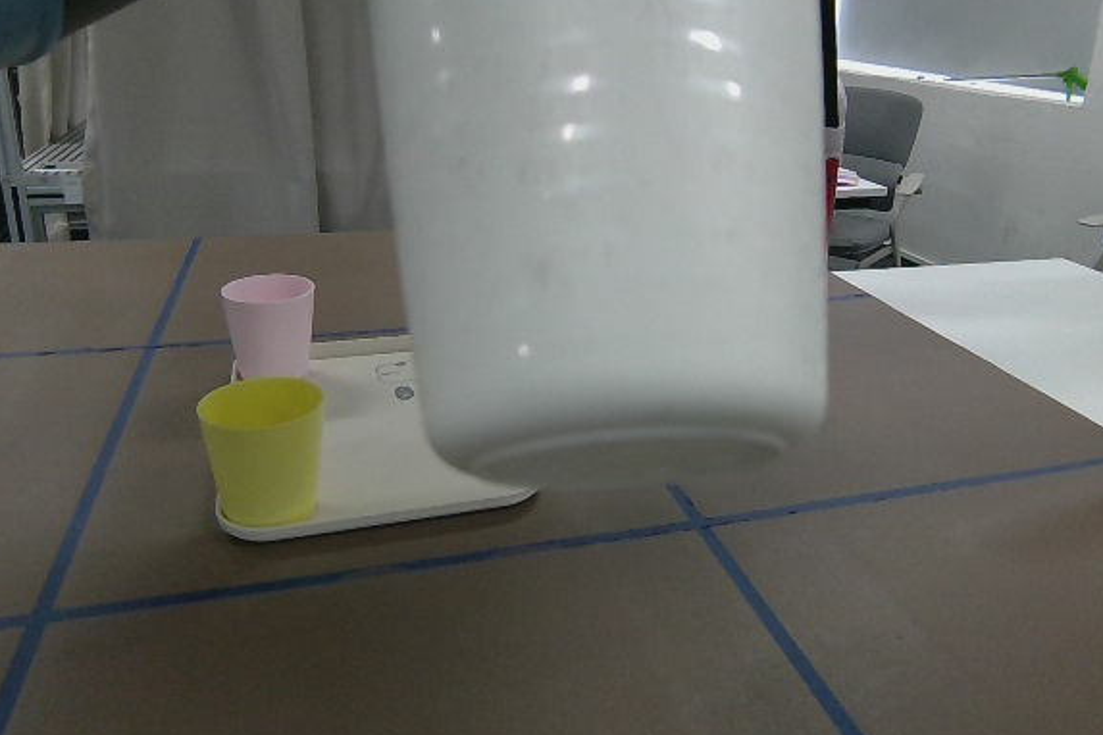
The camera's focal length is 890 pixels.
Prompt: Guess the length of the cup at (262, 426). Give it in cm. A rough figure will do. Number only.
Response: 10

